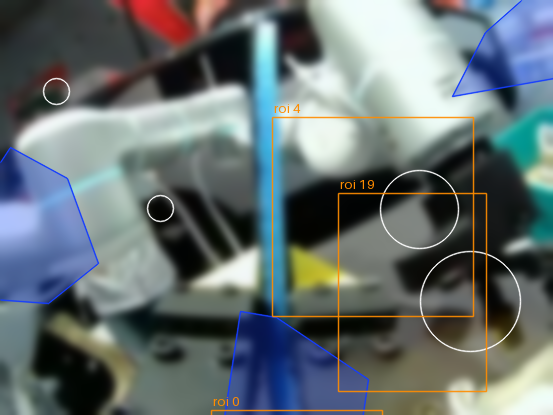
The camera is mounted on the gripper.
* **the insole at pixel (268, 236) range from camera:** 10.2 centimeters
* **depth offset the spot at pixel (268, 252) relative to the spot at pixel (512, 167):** -11.3 centimeters
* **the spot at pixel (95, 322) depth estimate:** 218.4 centimeters
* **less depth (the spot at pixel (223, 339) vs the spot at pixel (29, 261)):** the spot at pixel (223, 339)
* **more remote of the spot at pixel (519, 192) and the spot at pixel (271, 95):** the spot at pixel (519, 192)
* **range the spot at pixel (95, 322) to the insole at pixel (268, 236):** 259.0 centimeters
